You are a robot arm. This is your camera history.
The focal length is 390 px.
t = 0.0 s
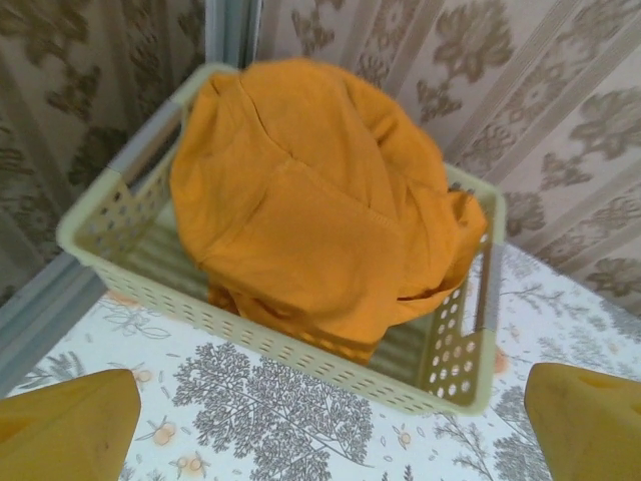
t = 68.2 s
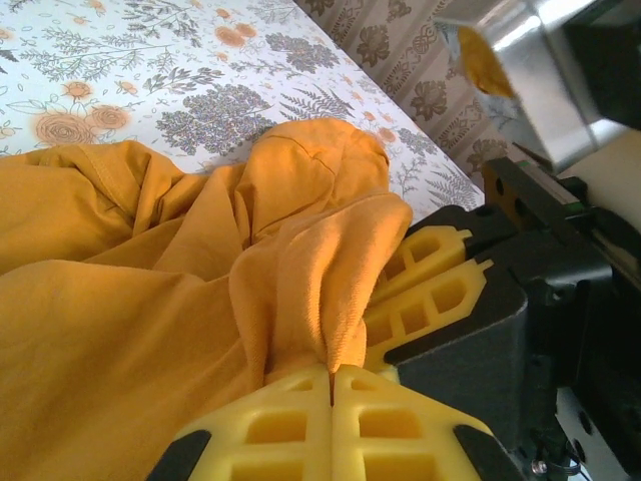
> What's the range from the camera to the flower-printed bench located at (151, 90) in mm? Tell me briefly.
Somewhere near 397 mm.
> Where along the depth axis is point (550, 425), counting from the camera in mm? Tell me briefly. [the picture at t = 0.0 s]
Around 85 mm.
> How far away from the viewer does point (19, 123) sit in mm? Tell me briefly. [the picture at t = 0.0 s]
That's 254 mm.
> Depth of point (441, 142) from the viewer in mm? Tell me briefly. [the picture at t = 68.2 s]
690 mm or so.
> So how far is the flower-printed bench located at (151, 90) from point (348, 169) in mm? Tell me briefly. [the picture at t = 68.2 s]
The distance is about 220 mm.
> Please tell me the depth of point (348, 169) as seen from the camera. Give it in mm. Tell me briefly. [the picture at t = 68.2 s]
About 436 mm.
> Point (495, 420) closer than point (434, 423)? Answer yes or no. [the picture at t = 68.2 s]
no
